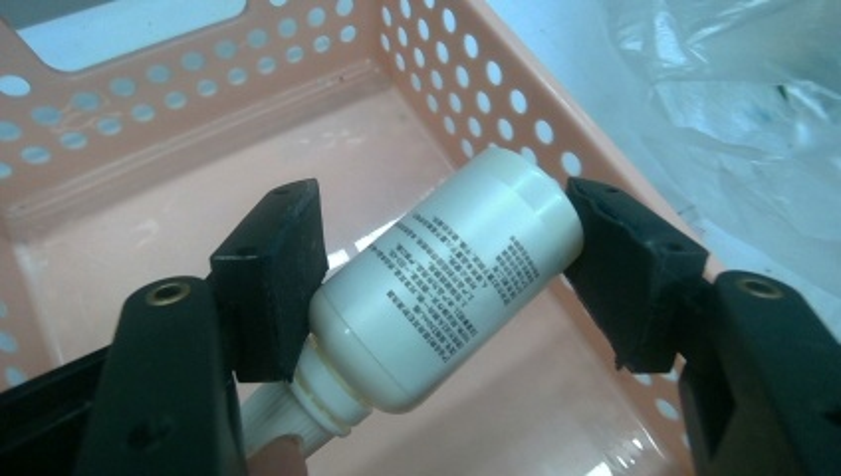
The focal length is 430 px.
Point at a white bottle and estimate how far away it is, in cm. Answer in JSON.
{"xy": [431, 290], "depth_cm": 7.0}
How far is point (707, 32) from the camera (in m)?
0.272
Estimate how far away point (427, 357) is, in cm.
7.2
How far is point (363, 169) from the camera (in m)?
0.216
